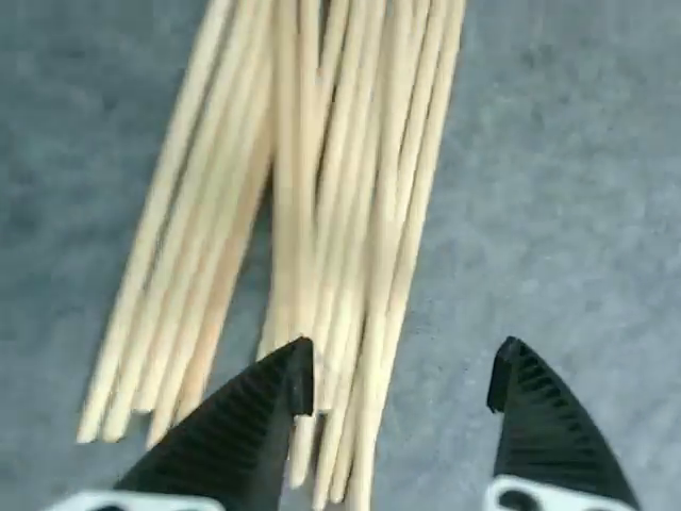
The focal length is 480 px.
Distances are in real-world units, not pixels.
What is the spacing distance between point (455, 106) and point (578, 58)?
0.173ft

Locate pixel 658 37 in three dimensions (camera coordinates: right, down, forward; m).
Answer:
(0.118, -0.085, 0.186)

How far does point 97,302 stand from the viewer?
0.144m

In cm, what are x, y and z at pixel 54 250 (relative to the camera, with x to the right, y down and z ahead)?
(-8.8, -0.1, 14.1)

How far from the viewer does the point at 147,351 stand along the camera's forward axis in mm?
145

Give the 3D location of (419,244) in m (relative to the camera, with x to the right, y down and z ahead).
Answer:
(0.023, -0.004, 0.166)

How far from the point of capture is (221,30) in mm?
149

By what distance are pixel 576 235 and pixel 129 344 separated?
0.158 metres

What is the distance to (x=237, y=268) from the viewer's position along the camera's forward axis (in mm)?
150

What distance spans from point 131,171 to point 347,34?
8.0 centimetres

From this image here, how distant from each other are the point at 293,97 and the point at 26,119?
3.05 inches

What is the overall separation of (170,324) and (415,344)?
0.262ft

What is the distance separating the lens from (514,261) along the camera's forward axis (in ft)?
0.570

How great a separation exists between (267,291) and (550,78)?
0.418 feet

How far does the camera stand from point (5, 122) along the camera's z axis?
138 mm

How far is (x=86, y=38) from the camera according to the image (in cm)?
14.3

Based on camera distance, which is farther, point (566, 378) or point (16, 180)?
point (566, 378)

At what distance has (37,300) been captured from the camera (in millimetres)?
140

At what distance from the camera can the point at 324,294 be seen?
15.3cm
